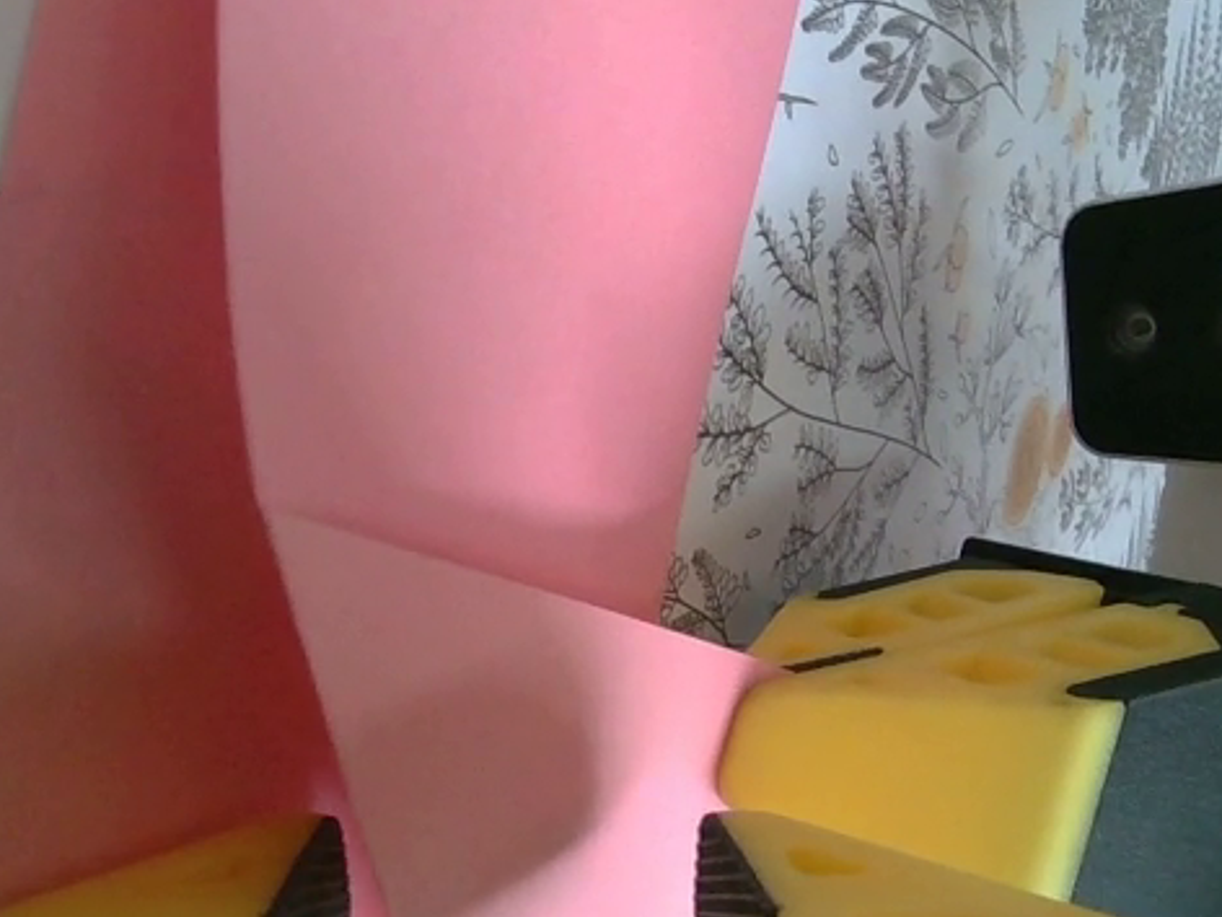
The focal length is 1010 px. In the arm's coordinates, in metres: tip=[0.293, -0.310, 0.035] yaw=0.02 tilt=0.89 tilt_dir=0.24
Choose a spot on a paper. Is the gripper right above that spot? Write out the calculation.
Paper: pixel (521, 721)
Where the gripper would land: (395, 794)
Error right in the picture ≈ 0.016 m
Error up in the picture ≈ 0.004 m
Picture right, in the arm's axes = (cos(yaw), sin(yaw)) = (cos(0.02), sin(0.02)) = (1.000, 0.020)
Picture up, in the arm's axes = (-sin(yaw), cos(yaw)) = (-0.020, 1.000)
Move = error right × picture right + error up × picture up = 0.016 × (1.000, 0.020) + 0.004 × (-0.020, 1.000) = (0.016, 0.004) m
Goal = tip + move = (0.293, -0.310) + (0.016, 0.004) = (0.309, -0.306) m
Distance to move = √(0.016² + 0.004²) = 0.016 m
Lined up (within 0.02 m)? 0.016 < 0.02, so yes
